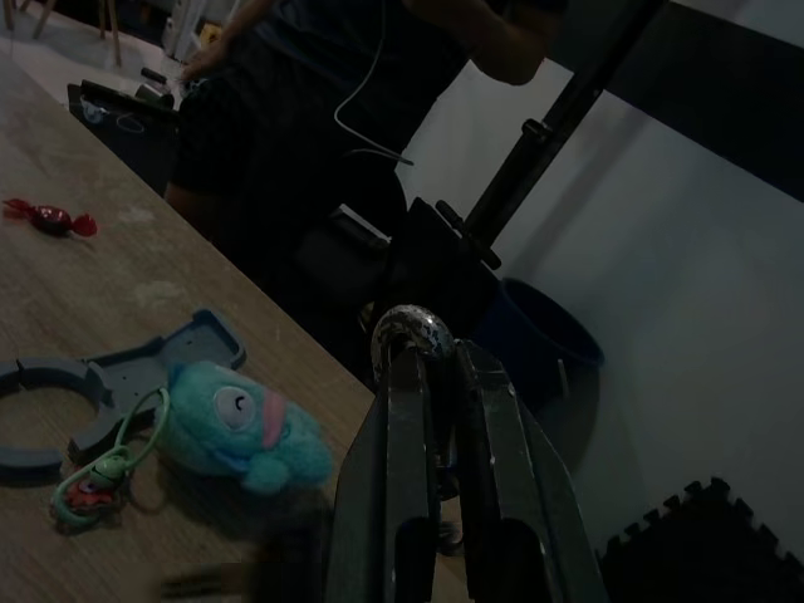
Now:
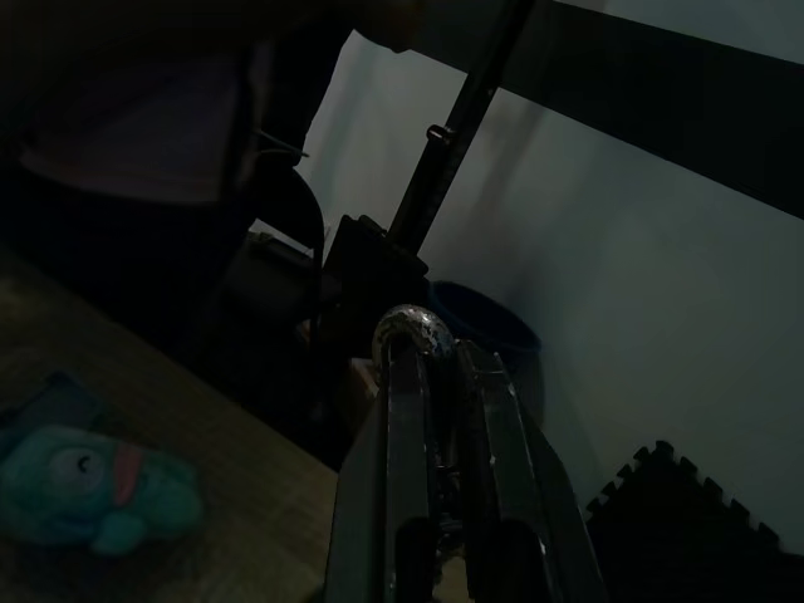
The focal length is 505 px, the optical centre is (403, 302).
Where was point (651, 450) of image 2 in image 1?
[704, 486]
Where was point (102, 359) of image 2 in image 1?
[229, 305]
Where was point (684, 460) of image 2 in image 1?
[739, 502]
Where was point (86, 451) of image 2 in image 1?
[240, 391]
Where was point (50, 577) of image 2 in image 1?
[196, 502]
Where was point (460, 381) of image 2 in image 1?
on the gripper
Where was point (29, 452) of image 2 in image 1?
[193, 383]
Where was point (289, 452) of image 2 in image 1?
hidden
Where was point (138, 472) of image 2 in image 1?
[283, 420]
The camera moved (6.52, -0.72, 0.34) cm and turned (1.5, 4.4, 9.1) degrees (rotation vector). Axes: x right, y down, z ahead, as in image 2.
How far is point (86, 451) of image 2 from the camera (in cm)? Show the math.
Same point in image 1: (240, 391)
Lens distortion: small
With the camera's turn undone = (240, 391) rotated by (-1.5, -4.4, -9.1) degrees = (213, 436)
Parallax in x = 213 - 86 = 127 px
Pixels from centre = 213 - 403 = -190 px
Depth = (focal length · move right - pixels from centre · move ahead) / parallax = (505 · 6.52 - (-190) · 0.34) / 127 = (3292.6 - (-64.6)) / 127 = 3357.2 / 127 = 26.4 cm
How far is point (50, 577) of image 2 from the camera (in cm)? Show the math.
Same point in image 1: (196, 502)
Lens distortion: small
With the camera's turn undone = (196, 502) rotated by (-1.5, -4.4, -9.1) degrees = (184, 559)
Parallax in x = 184 - 50 = 134 px
Pixels from centre = 184 - 403 = -219 px
Depth = (focal length · move right - pixels from centre · move ahead) / parallax = (505 · 6.52 - (-219) · 0.34) / 134 = (3292.6 - (-74.46)) / 134 = 3367.06 / 134 = 25.1 cm
